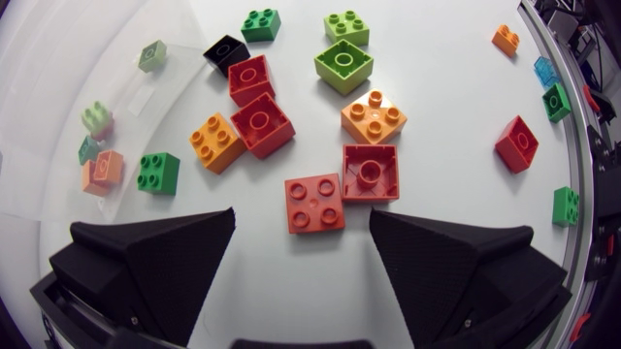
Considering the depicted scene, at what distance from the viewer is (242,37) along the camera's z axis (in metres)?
0.208

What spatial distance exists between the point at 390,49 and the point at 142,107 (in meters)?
0.230

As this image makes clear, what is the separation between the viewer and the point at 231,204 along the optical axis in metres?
0.148

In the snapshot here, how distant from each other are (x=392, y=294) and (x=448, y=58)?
20.2 cm

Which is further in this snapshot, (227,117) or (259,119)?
(227,117)

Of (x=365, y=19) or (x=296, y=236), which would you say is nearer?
(x=296, y=236)

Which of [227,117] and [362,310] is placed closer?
[362,310]

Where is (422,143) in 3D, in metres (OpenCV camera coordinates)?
(0.085, -0.010, 0.138)

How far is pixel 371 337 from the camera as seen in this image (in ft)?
0.336

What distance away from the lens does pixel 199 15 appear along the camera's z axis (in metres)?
0.250

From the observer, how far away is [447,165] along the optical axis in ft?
0.427

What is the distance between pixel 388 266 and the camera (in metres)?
0.084

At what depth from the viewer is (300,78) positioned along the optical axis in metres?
0.173

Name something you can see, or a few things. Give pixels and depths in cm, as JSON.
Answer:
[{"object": "red-orange duplo brick", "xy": [315, 203], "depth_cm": 12.0}]

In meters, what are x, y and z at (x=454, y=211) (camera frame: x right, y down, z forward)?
(0.103, 0.036, 0.119)

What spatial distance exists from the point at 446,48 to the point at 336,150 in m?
0.157

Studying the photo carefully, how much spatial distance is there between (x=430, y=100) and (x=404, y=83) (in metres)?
0.025

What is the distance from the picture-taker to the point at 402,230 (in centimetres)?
7.6
